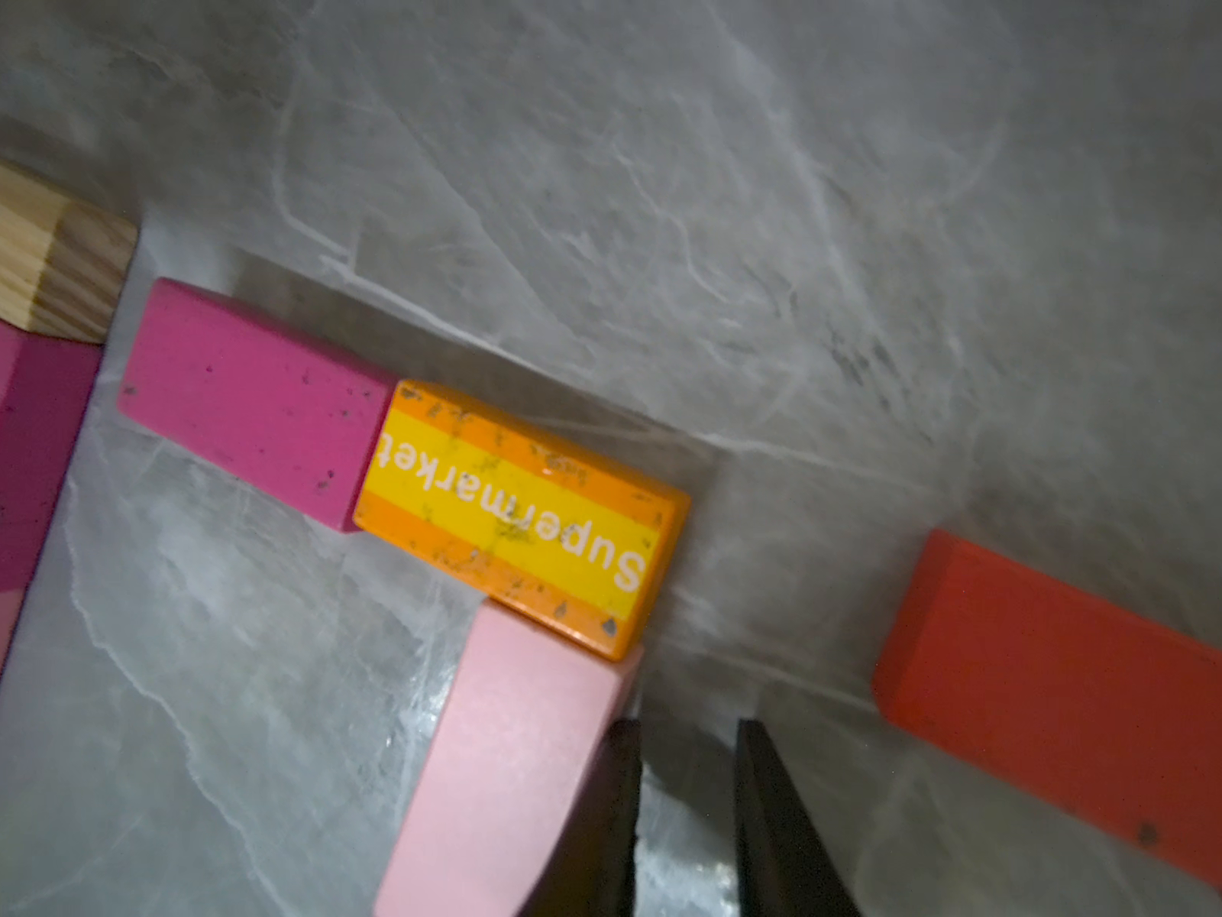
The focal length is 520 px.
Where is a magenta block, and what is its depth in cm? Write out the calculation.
Position in the image: (257, 396)
Opposite edges: (226, 470), (291, 330)
Apparent size = √((291 − 226)² + (470 − 330)²) = 154 px
True size ≈ 2.9 cm
Distance = focal length × true size ÷ apparent size = 520 × 2.9 ÷ 154 = 9.8 cm
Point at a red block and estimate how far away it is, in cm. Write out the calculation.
Position in the image: (1219, 766)
Opposite edges: (1085, 820), (1167, 630)
Apparent size = √((1167 − 1085)² + (820 − 630)²) = 207 px
True size ≈ 2.9 cm
Distance = focal length × true size ÷ apparent size = 520 × 2.9 ÷ 207 = 7.3 cm
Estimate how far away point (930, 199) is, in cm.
9.4
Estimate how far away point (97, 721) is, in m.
0.126
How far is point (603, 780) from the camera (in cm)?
7.8
